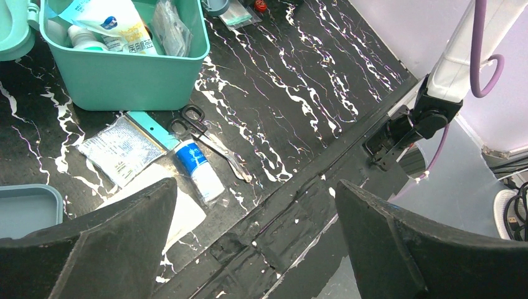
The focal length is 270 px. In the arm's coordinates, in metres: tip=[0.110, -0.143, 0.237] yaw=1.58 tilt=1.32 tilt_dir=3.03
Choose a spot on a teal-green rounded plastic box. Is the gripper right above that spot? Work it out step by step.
Teal-green rounded plastic box: at (114, 80)
Spot straight below the gripper: (183, 232)
Gap right in the image ~ -0.105 m
Gap up in the image ~ 0.152 m
Image right, in the arm's axes = (cos(yaw), sin(yaw)) = (cos(1.58), sin(1.58)) = (-0.009, 1.000)
Image up, in the arm's axes = (-sin(yaw), cos(yaw)) = (-1.000, -0.009)
Move = gap right * image right + gap up * image up = -0.105 * (-0.009, 1.000) + 0.152 * (-1.000, -0.009) = (-0.151, -0.106) m
Goal = tip + move = (0.110, -0.143) + (-0.151, -0.106) = (-0.041, -0.249) m
Distance to move = sqrt((-0.151)**2 + (-0.106)**2) = 0.184 m
Lined up (within 0.02 m)? 0.184 >= 0.02, so no
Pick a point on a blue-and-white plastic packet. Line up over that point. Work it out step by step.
Blue-and-white plastic packet: at (189, 155)
Spot straight below the gripper: (183, 232)
Gap right in the image ~ -0.007 m (as if seen from straight overhead; perspective puts the point's pixel right of the landing spot)
Gap up in the image ~ 0.095 m
Image right, in the arm's axes = (cos(yaw), sin(yaw)) = (cos(1.58), sin(1.58)) = (-0.009, 1.000)
Image up, in the arm's axes = (-sin(yaw), cos(yaw)) = (-1.000, -0.009)
Move = gap right * image right + gap up * image up = -0.007 * (-0.009, 1.000) + 0.095 * (-1.000, -0.009) = (-0.095, -0.008) m
Goal = tip + move = (0.110, -0.143) + (-0.095, -0.008) = (0.015, -0.151) m
Distance to move = sqrt((-0.095)**2 + (-0.008)**2) = 0.095 m
Already lined up (within 0.02 m)? 0.095 >= 0.02, so no
